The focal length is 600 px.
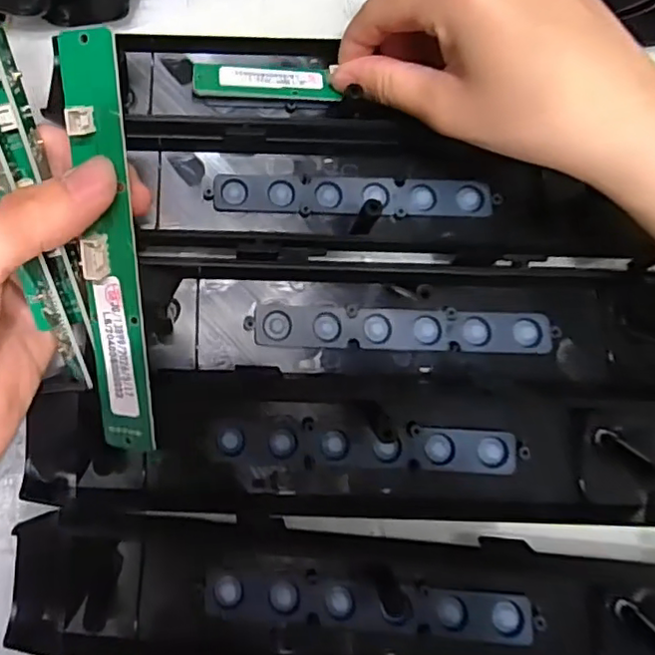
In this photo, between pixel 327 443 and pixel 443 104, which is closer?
pixel 443 104

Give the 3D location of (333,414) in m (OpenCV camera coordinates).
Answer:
(-0.002, 0.034, 0.279)

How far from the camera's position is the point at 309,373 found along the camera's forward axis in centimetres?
27.8

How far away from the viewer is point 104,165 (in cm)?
16.2

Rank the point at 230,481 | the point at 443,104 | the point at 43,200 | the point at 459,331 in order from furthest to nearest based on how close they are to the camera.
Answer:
1. the point at 459,331
2. the point at 230,481
3. the point at 443,104
4. the point at 43,200

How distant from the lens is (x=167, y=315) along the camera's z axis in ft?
0.87

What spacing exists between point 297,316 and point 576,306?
0.12 meters

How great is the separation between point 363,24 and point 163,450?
199 mm

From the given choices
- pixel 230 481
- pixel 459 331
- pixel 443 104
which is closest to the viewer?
pixel 443 104

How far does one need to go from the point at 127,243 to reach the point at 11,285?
0.182 ft

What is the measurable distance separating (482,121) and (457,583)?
7.24 inches

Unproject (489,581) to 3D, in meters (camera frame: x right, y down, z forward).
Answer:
(0.057, 0.095, 0.293)

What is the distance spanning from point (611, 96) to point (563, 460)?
0.15m

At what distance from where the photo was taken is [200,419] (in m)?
0.27

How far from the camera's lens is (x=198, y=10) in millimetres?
273

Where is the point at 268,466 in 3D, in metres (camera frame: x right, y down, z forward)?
(-0.028, 0.055, 0.271)

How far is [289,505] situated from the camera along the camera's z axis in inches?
10.72

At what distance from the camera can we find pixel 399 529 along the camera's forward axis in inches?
11.30

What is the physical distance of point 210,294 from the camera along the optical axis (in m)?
0.27

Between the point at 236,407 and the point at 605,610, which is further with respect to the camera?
the point at 605,610

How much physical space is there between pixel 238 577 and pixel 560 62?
0.23m

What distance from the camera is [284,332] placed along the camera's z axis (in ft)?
0.91

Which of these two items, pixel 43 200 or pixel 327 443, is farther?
pixel 327 443
